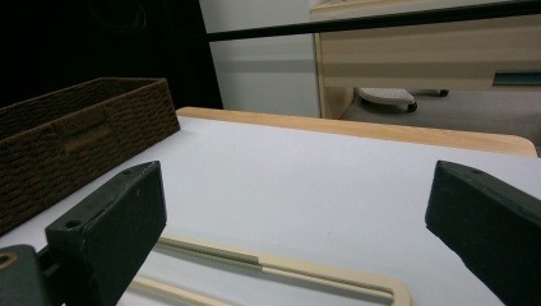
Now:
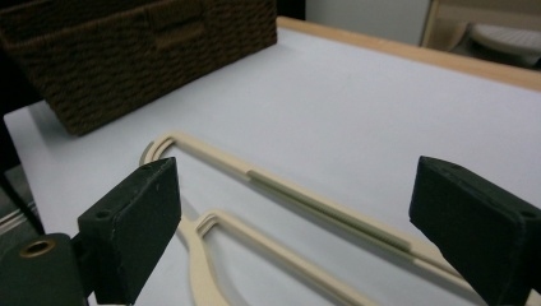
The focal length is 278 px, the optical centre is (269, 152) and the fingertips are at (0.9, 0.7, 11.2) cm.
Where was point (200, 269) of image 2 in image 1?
out of view
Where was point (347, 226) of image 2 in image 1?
[213, 256]
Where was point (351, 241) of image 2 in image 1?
[219, 267]
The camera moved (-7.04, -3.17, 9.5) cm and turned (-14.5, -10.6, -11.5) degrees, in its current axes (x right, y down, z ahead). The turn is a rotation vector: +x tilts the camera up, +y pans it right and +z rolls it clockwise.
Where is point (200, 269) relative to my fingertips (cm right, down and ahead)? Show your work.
Same point in image 1: out of view, so can't triangulate
Estimated depth ≈ 21.2 cm
Right of the camera = (x − centre x) × depth ÷ focal length = (200 − 269) × 21.2 ÷ 278 = -5.3 cm
Down from the camera = (y − centre y) × depth ÷ focal length = (269 − 152) × 21.2 ÷ 278 = 8.9 cm
Offset = (right, down, depth) − fingertips = (-5.3, 8.9, 21.2) − (0.9, 0.7, 11.2) = (-6.2, 8.2, 10.0) cm
Would closing now pinch that exact spot? no
